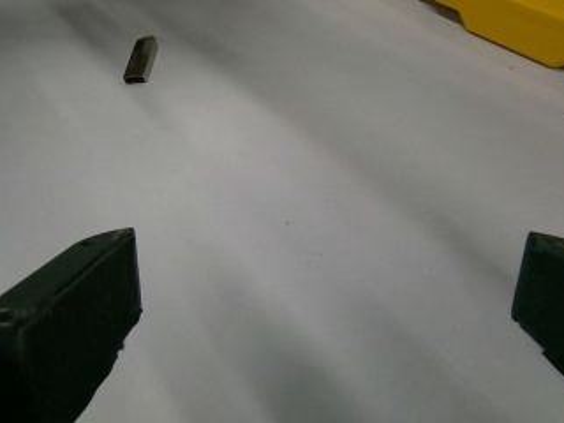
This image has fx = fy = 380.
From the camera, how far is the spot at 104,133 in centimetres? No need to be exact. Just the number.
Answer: 20
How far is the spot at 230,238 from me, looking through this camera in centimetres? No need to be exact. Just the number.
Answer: 16
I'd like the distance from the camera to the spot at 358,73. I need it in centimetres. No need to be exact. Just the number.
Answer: 20
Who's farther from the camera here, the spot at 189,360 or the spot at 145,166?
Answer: spot at 145,166
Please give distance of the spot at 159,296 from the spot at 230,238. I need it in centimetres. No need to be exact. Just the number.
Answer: 3
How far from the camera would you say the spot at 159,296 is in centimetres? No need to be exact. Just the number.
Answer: 15
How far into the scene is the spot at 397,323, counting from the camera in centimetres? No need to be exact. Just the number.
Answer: 13
